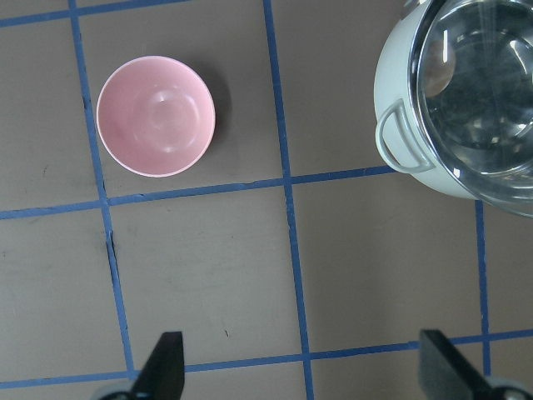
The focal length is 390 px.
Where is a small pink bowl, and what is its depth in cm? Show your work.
Location: (154, 108)
Opposite edges: (155, 56), (155, 176)
Size in the image = 176 − 56 = 120 px
Actual size ≈ 13.4 cm
Distance from the camera = focal length × actual size ÷ size in the image = 390 × 13.4 ÷ 120 = 43.5 cm
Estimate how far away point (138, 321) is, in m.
0.518
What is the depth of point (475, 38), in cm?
42.6
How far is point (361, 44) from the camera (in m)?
0.472
